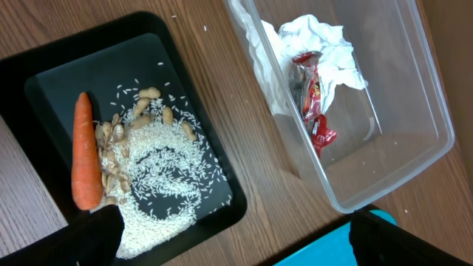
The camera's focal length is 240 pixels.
forward end effector travel left to the black tray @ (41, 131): 17.6cm
the carrot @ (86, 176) lateral side relative to the gripper: Left
the black tray left-right relation to gripper: Left
viewer distance to the carrot: 26.7cm
